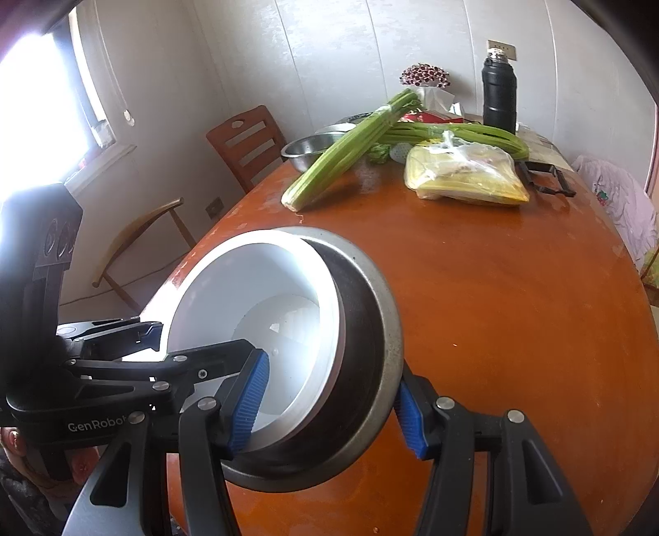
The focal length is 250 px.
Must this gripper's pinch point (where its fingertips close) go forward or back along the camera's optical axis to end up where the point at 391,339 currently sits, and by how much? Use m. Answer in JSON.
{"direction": "back", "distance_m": 0.032}

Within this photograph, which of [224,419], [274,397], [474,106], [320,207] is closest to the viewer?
[224,419]

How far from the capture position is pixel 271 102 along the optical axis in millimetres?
1014

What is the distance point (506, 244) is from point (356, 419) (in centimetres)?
32.3

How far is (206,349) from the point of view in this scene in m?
0.117

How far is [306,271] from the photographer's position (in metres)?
0.112

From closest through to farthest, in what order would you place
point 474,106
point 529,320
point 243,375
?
point 243,375, point 529,320, point 474,106

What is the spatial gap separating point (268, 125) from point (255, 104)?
164mm

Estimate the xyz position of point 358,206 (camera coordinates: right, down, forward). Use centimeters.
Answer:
(5.2, -13.5, 40.0)

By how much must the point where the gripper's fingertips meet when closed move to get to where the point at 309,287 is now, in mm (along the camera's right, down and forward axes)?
(-10, -37, 1)

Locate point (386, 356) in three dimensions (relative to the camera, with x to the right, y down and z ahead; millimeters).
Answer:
(23, 27, 95)

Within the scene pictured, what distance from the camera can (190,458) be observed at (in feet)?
0.159

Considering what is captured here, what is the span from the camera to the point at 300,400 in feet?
0.268

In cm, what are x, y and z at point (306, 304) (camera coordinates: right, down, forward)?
(-1.2, 0.9, 14.5)

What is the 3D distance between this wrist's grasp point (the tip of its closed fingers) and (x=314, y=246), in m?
0.059

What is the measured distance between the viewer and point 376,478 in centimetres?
15.5

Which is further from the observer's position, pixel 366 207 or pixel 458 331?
pixel 366 207

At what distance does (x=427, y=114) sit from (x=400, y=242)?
1.402 feet

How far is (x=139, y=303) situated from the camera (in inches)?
33.68

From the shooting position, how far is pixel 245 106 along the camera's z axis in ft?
3.471

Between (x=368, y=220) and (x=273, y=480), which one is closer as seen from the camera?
(x=273, y=480)

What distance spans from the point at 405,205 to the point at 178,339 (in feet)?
1.206

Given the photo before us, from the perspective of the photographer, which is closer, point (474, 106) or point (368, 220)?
point (368, 220)

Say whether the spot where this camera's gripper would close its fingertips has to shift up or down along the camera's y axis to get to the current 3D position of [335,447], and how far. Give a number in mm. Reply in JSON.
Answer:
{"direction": "down", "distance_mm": 25}

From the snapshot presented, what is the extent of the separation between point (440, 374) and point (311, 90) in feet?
4.078

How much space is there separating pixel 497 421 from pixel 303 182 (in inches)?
16.07

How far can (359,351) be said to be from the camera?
100 mm
